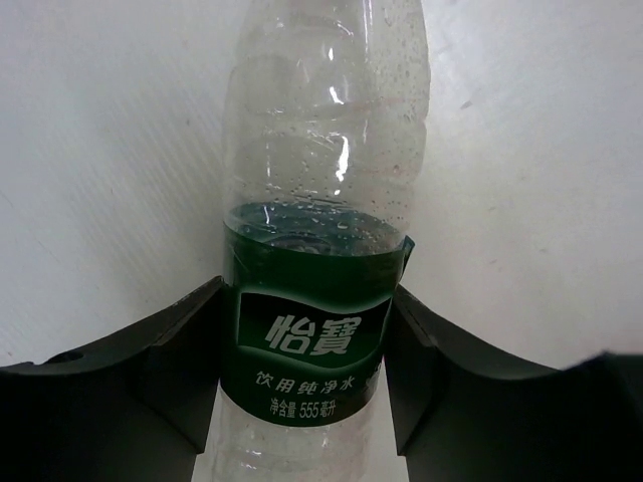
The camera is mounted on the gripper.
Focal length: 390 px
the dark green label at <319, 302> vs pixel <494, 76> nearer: The dark green label at <319, 302>
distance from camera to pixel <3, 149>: 17 cm
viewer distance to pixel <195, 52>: 16 cm
